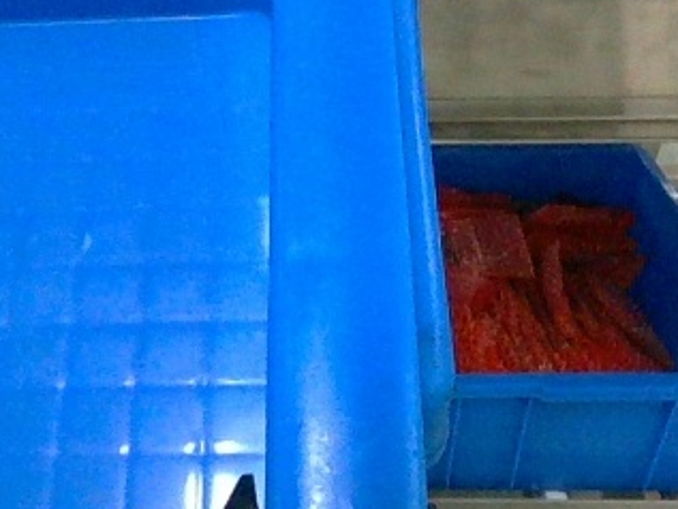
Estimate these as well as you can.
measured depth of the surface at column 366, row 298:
3.6 inches
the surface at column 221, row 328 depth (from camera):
10.0 inches
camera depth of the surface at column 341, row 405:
3.4 inches
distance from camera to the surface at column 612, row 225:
45.4 inches
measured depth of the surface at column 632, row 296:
44.1 inches
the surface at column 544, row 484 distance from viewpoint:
39.9 inches
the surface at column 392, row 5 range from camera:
4.4 inches
